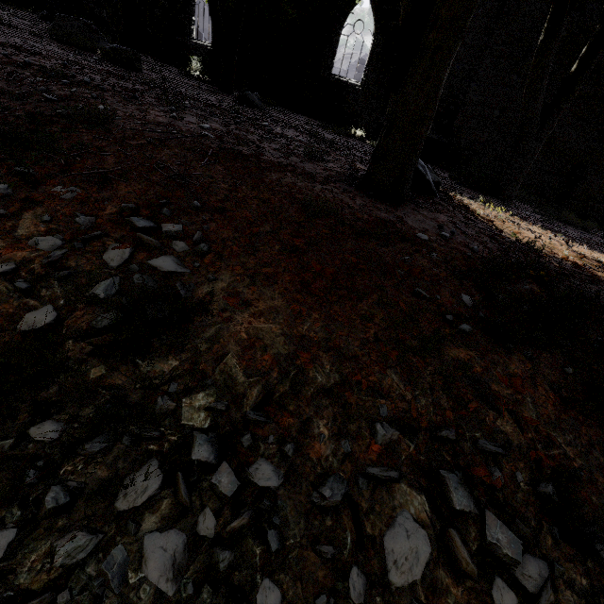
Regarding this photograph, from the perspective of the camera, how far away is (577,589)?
4.03 feet

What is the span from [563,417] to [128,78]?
7.61 meters

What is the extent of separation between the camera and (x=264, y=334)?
1726mm

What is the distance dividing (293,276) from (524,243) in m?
3.31

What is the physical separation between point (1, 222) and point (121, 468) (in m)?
1.77

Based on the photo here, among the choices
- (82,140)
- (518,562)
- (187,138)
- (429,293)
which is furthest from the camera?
(187,138)

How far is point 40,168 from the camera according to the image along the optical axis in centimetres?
232

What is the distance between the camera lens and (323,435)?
1.41m

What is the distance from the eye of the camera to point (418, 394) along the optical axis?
5.37ft

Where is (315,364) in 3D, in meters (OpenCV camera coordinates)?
(0.08, 0.34, 1.66)

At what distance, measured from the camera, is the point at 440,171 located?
10023 millimetres

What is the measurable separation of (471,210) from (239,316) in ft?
14.5

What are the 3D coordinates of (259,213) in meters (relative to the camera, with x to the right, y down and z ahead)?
(-0.35, -0.73, 2.49)

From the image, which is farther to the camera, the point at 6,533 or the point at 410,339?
the point at 410,339

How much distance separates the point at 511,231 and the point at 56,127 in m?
5.59

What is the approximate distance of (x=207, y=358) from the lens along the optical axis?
1.56m

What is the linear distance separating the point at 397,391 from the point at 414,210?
104 inches

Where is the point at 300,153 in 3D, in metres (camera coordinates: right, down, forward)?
(-0.02, -2.21, 4.49)

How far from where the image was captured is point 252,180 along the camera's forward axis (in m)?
2.88

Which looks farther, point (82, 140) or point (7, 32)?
point (7, 32)

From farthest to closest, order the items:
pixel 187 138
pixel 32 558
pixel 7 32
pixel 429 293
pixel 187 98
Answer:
pixel 7 32 > pixel 187 98 > pixel 187 138 > pixel 429 293 > pixel 32 558

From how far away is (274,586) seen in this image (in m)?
1.04

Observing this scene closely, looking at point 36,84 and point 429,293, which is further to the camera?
point 36,84
